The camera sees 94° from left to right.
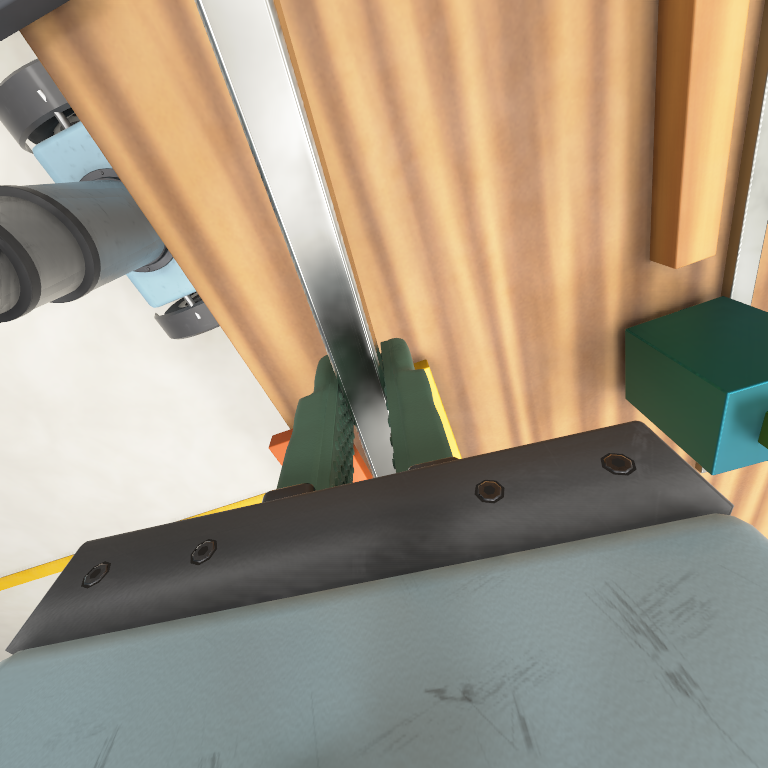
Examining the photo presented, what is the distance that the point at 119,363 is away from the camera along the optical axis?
4.289ft

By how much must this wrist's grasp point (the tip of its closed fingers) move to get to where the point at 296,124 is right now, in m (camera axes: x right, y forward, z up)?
(-0.013, -0.068, 0.054)

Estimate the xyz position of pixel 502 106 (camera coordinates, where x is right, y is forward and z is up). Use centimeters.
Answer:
(9.5, 28.4, 22.3)

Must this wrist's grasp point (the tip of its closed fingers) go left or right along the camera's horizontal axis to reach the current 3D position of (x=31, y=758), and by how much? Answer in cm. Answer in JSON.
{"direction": "left", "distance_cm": 3.4}

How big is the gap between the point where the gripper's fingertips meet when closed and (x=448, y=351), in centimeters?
26.1

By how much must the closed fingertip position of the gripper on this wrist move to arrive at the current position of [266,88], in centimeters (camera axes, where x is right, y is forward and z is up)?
(-1.9, -7.2, 5.9)

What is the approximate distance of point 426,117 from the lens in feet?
0.936

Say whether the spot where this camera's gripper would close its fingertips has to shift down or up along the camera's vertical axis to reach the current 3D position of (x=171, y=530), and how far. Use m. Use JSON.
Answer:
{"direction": "down", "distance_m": 0.036}

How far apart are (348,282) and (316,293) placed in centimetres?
1.0

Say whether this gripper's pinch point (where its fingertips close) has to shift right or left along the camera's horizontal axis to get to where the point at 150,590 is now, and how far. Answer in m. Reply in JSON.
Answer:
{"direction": "left", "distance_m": 0.031}

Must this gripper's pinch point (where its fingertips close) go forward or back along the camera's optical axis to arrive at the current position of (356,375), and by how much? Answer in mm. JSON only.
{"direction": "back", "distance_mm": 31}

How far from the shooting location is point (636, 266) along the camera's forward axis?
1.182ft

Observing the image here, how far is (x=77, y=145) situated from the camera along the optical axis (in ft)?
2.181

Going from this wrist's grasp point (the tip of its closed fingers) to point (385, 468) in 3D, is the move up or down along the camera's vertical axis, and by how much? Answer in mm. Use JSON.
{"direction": "down", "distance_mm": 42}

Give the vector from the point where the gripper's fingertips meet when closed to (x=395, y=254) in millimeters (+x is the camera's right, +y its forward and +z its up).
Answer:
(18, 188, 117)

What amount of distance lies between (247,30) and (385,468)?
0.134 metres

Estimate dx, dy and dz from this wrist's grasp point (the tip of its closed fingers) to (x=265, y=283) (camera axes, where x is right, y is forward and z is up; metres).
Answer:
(-0.109, 0.195, 0.091)

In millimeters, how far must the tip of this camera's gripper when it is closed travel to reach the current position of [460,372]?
280

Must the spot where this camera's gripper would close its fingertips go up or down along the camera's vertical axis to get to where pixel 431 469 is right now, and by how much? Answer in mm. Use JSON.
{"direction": "down", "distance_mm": 23}
